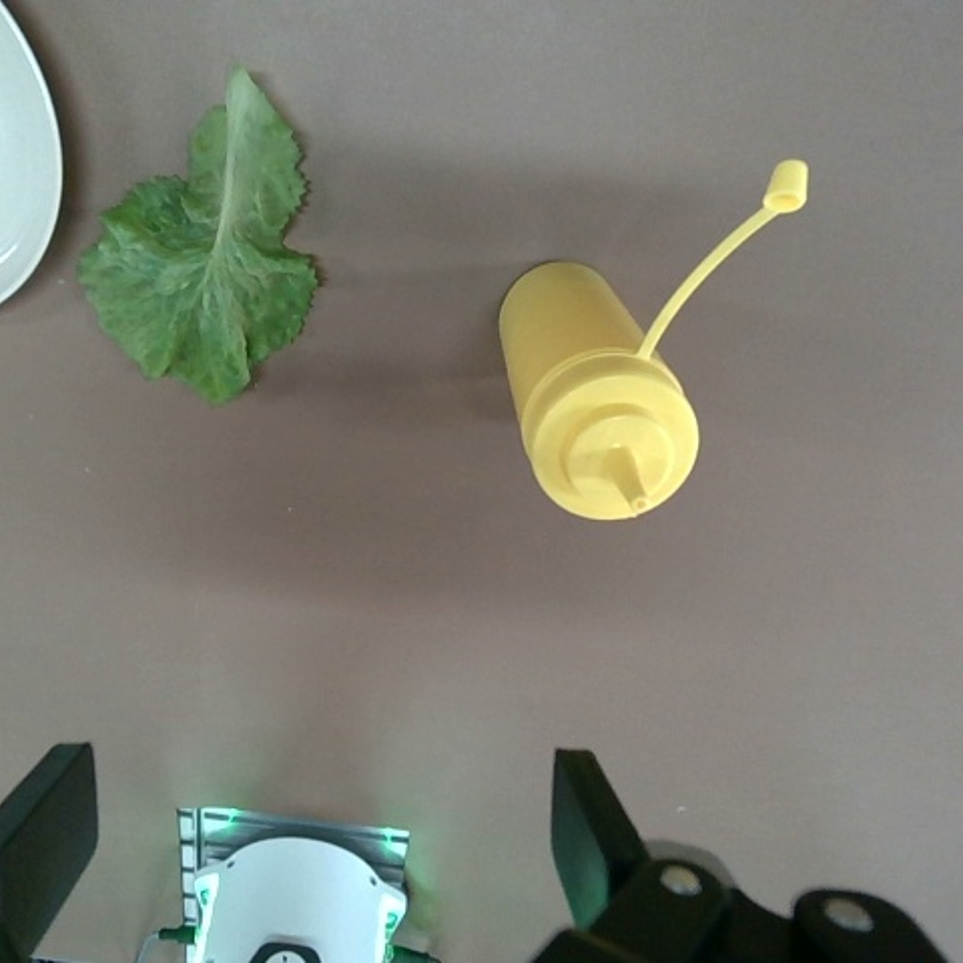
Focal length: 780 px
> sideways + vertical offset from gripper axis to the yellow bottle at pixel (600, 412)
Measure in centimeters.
Translate 9.0 centimetres to the right and 7.2 centimetres up.
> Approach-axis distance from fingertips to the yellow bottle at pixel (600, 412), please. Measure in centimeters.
12.3 centimetres forward.
